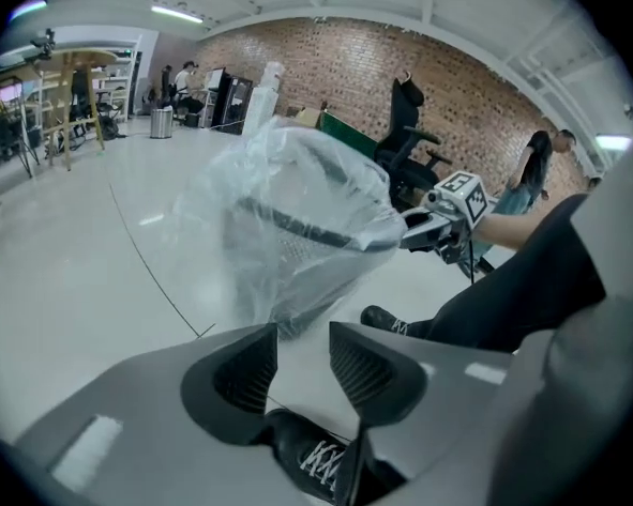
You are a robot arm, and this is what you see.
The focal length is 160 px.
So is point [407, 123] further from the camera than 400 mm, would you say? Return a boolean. true
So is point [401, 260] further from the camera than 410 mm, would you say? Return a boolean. true
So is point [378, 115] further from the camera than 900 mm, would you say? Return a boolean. true
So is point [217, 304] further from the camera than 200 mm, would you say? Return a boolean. true
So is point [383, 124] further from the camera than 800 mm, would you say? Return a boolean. true
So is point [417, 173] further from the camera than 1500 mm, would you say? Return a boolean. false
